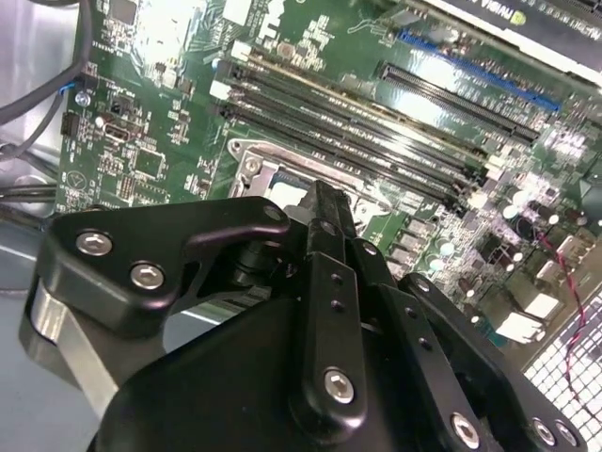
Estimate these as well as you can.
how far past pixel column 582, row 63 is pixel column 488, row 101, depth-wise
=> Estimated 7.3 cm.
At what distance from the camera does pixel column 39, row 273 appear?
=> I'd say 6.9 cm.
What's the camera depth reading for pixel column 369, row 369?
=> 8.0 cm.
What is the distance between the camera and pixel column 189, row 26?
=> Approximately 19.0 cm.
Range to pixel column 209, row 247?
=> 9.1 cm.
